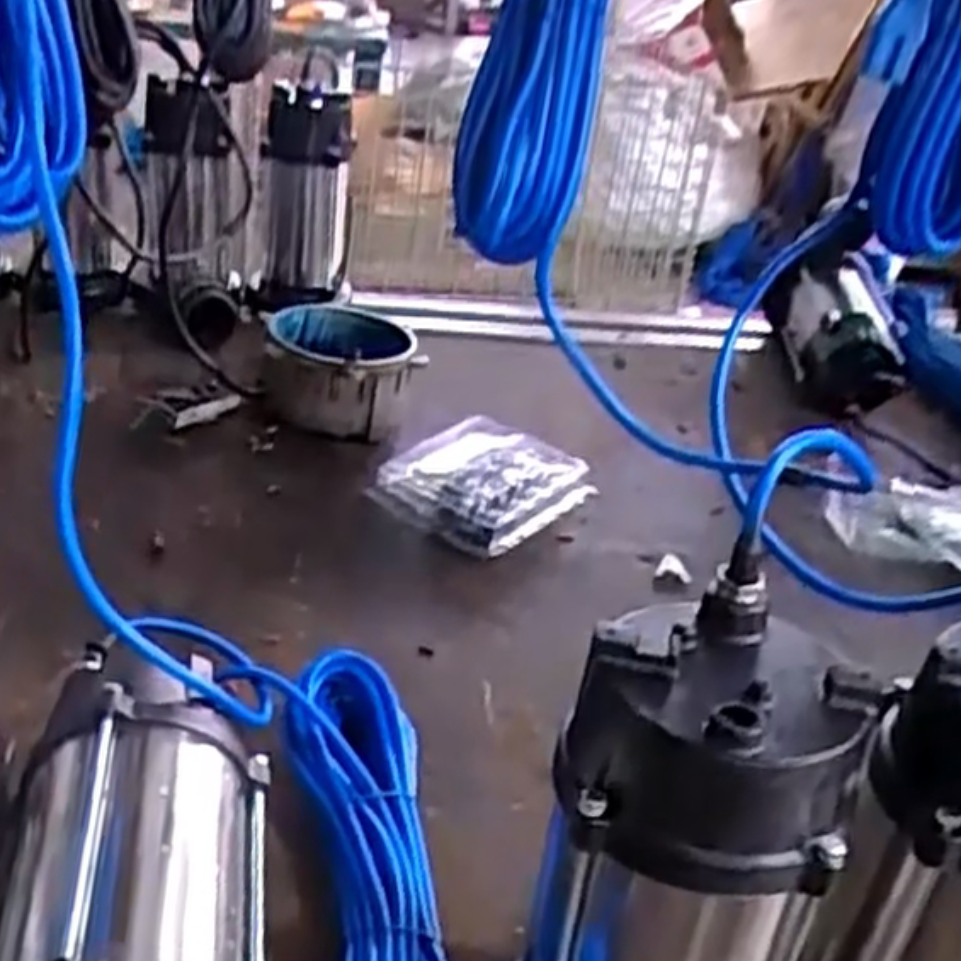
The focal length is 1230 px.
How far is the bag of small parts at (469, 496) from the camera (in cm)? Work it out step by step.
Opposite edges: (370, 492), (594, 488)
Physical size ≈ 20.1 cm
Size in the image = √((594 - 370)² + (492 - 488)²) = 224 px
Distance from the camera = focal length × physical size / size in the image = 1230 × 20.1 / 224 = 110.4 cm
